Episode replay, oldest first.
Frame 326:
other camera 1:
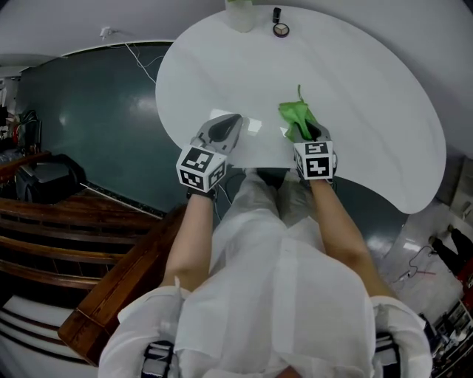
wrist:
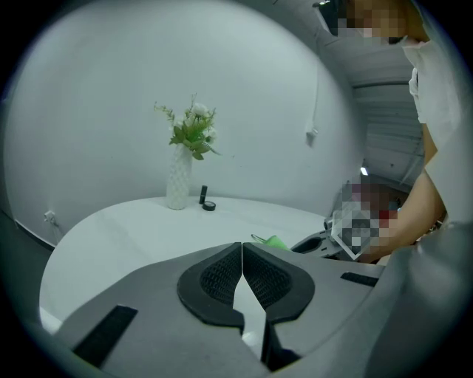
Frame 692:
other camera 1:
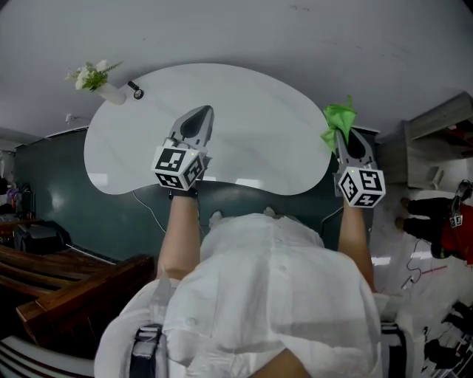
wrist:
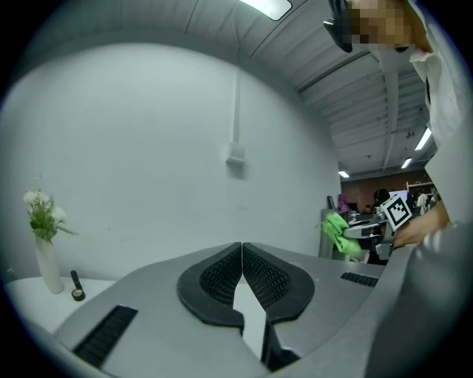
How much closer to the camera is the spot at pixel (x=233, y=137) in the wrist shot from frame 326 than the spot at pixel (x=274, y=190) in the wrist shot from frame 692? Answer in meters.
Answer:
0.151 meters
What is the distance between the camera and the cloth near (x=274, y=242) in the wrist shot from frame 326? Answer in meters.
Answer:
0.243 meters
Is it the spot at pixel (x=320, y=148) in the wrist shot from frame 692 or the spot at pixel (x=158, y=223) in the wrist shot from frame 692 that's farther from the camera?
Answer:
the spot at pixel (x=320, y=148) in the wrist shot from frame 692
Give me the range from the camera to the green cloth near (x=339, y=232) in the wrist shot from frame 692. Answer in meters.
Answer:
0.230 meters
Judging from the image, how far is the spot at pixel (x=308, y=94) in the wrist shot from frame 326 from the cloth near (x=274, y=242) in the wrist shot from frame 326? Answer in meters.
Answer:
1.000 meters
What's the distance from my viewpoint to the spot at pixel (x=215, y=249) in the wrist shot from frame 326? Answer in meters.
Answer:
0.086 meters
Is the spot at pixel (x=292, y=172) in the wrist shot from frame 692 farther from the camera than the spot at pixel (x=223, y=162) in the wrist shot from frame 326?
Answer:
yes
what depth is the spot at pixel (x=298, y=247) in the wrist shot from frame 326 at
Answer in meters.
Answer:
0.232 meters
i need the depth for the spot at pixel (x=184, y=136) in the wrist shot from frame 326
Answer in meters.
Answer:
0.283 meters
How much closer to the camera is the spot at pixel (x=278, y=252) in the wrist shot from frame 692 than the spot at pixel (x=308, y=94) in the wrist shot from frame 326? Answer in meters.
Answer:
0.519 meters
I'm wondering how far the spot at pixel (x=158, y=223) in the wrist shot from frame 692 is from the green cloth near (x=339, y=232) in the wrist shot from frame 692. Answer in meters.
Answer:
0.595 meters
